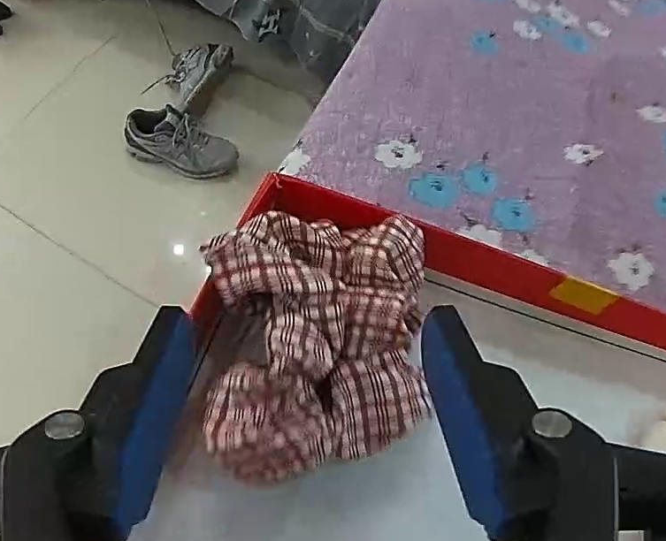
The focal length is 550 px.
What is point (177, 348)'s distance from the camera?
0.350 feet

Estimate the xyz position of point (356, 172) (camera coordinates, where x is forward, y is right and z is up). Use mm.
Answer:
(231, 10, 42)

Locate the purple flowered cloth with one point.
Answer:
[624, 84]

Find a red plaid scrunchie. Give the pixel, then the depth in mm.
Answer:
[315, 349], 149 mm

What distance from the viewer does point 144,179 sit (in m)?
1.119

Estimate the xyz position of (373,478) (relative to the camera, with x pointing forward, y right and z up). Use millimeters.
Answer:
(167, 13, -67)

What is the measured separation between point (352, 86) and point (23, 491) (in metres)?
0.241

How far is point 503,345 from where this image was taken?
0.197 m

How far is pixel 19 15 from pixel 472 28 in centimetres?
153.2

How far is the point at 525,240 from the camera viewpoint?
235 millimetres

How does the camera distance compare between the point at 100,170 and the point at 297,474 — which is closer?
the point at 297,474

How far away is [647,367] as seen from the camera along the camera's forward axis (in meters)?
0.205

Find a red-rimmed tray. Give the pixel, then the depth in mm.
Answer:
(501, 270), 195 mm

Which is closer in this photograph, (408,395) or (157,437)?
(157,437)

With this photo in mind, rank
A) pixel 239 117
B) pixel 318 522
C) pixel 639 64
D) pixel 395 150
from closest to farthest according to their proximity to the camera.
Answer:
pixel 318 522
pixel 395 150
pixel 639 64
pixel 239 117

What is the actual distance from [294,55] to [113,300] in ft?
2.244

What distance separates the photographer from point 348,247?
0.170 meters

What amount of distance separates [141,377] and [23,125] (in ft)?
4.266

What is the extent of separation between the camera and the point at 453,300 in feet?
0.657

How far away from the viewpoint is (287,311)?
0.150 meters
